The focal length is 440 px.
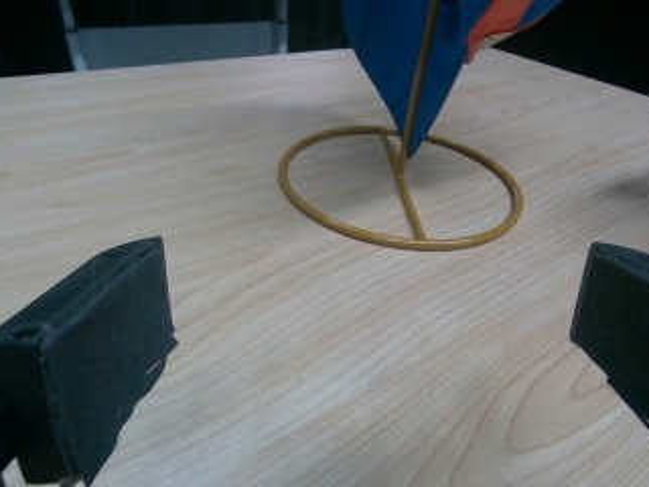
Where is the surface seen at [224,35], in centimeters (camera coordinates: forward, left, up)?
(168.1, 38.3, 79.4)

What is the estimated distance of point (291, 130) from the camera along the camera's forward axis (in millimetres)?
353

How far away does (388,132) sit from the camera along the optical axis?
0.356 metres

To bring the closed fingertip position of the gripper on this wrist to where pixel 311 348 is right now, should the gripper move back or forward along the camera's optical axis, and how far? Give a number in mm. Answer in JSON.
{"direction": "forward", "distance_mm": 63}

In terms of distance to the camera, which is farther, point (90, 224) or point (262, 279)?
point (90, 224)

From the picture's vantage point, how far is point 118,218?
238 millimetres

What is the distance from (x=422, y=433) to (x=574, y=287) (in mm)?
122

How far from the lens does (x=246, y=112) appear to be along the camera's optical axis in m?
0.378

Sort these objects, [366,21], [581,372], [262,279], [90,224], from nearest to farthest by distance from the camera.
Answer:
[581,372] < [262,279] < [90,224] < [366,21]

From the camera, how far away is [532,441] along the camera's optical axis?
149mm

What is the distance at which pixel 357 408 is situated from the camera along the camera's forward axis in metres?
0.155

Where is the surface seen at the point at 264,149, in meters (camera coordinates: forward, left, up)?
(0.322, 0.043, 0.069)

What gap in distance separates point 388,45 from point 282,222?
0.133 meters

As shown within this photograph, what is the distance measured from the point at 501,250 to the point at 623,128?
288 mm

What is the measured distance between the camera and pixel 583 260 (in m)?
0.238

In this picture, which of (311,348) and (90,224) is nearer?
(311,348)

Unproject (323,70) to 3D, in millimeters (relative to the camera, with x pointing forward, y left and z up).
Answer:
(497, 1, 196)

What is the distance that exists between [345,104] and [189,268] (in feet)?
0.859

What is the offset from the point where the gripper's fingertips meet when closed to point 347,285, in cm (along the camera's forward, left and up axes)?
(9.5, 0.0, -1.2)

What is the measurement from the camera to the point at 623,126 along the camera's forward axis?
1.388 feet

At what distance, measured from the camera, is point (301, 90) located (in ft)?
1.427

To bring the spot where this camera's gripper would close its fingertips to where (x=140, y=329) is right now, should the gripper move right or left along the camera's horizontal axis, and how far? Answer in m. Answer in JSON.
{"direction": "left", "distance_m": 0.044}

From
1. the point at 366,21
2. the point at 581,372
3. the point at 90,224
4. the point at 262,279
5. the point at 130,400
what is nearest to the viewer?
the point at 130,400

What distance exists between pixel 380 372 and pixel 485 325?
0.057 metres

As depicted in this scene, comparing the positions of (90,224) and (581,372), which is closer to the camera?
(581,372)

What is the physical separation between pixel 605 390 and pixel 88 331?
0.183 metres

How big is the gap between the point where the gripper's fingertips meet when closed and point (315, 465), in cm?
6.8
